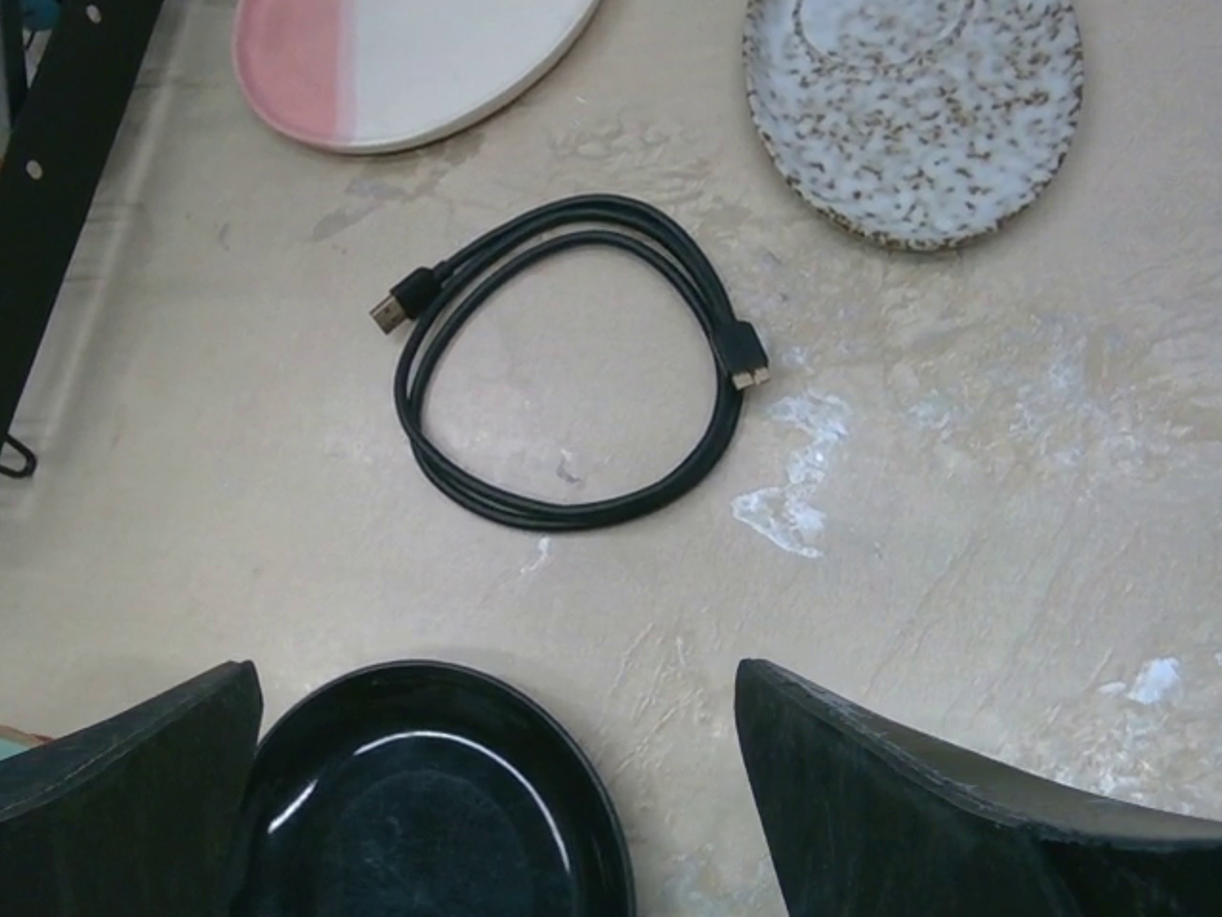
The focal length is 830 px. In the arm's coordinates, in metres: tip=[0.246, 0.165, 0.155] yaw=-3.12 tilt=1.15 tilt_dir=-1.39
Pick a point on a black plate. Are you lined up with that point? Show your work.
Black plate: pixel (430, 807)
Going straight down, the gripper lands at: (644, 731)
Error right in the image ≈ -0.075 m
Error up in the image ≈ -0.022 m
Image right, in the arm's axes = (cos(yaw), sin(yaw)) = (cos(-3.12), sin(-3.12)) = (-1.000, -0.022)
Image up, in the arm's axes = (-sin(yaw), cos(yaw)) = (0.022, -1.000)
Move = error right * image right + error up * image up = -0.075 * (-1.000, -0.022) + (-0.022) * (0.022, -1.000) = (0.075, 0.024) m
New position = tip + move = (0.246, 0.165) + (0.075, 0.024) = (0.321, 0.189) m
Distance to move = sqrt(0.075^2 + 0.024^2) = 0.079 m
Lined up (within 0.02 m)? 0.079 >= 0.02, so no
